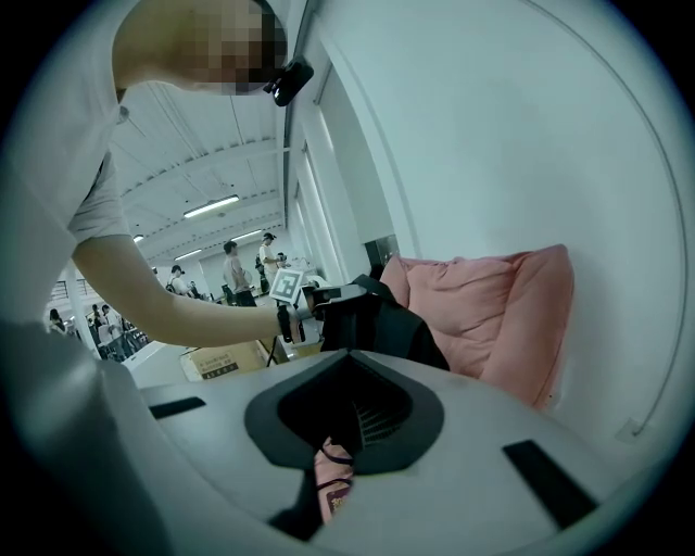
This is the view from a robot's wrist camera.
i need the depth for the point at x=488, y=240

37.0 cm

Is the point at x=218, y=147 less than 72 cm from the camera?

No

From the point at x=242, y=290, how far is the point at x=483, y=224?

275.3 cm

